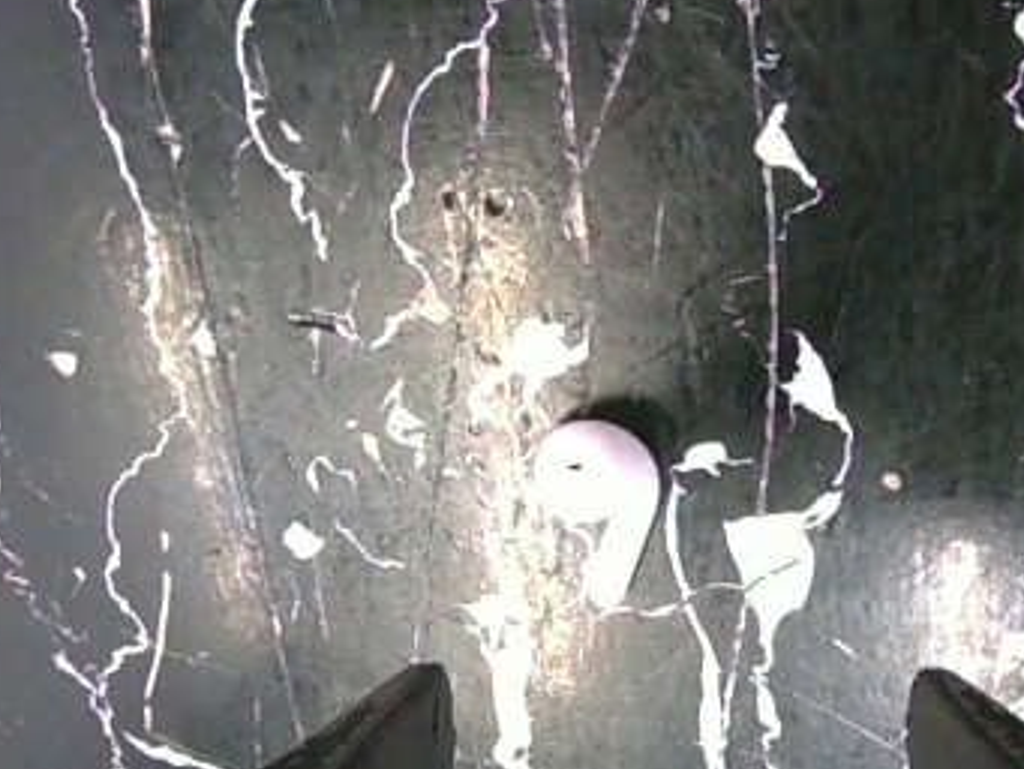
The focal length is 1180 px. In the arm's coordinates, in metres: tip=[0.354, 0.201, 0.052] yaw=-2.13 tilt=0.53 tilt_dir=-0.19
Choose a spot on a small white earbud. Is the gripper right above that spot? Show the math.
Small white earbud: at (596, 476)
Where the gripper would land: (727, 567)
Gap right in the picture ≈ -0.018 m
Gap up in the picture ≈ 0.018 m
Picture right, in the arm's axes = (cos(yaw), sin(yaw)) = (cos(-2.13), sin(-2.13)) = (-0.531, -0.848)
Picture up, in the arm's axes = (-sin(yaw), cos(yaw)) = (0.848, -0.531)
Move = gap right · picture right + gap up · picture up = -0.018 · (-0.531, -0.848) + 0.018 · (0.848, -0.531) = (0.025, 0.006) m
Goal = tip + move = (0.354, 0.201) + (0.025, 0.006) = (0.379, 0.207) m
Distance to move = √(0.025² + 0.006²) = 0.026 m
Lined up (within 0.02 m)? 0.026 ≥ 0.02, so no
